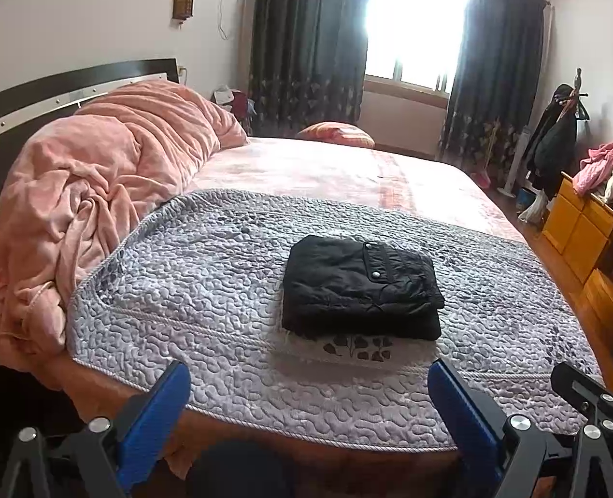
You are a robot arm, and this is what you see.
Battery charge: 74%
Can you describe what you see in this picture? I see a bedroom with a folded black garment lying on a grey quilted cover on a bed, a rumpled pink blanket to the left, and dark curtains beside a bright window.
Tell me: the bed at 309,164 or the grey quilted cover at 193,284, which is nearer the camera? the grey quilted cover
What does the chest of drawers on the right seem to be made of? It seems to be made of wood.
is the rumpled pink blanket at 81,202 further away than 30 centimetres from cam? yes
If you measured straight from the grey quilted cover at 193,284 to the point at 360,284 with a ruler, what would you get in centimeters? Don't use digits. thirty-seven centimetres
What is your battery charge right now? 74%
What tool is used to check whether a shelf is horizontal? A spirit level
